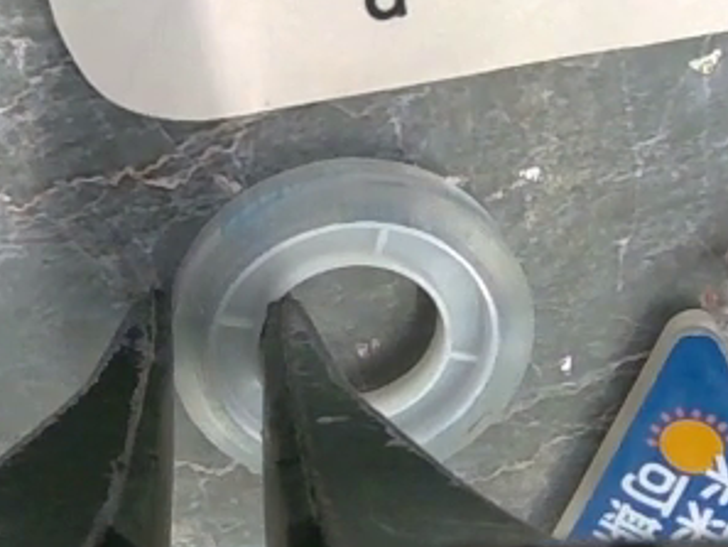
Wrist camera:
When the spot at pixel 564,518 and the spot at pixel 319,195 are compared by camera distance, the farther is the spot at pixel 564,518.
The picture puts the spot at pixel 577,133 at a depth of 14 cm.
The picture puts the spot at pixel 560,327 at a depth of 16 cm.
